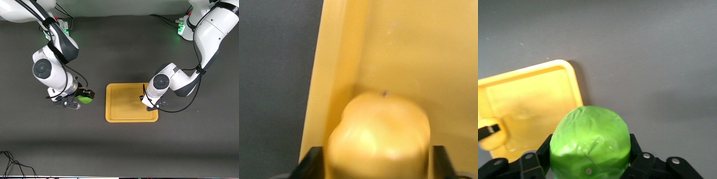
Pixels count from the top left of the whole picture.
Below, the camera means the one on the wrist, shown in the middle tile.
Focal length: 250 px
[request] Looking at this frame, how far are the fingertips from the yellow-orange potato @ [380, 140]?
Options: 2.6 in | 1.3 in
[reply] 1.3 in
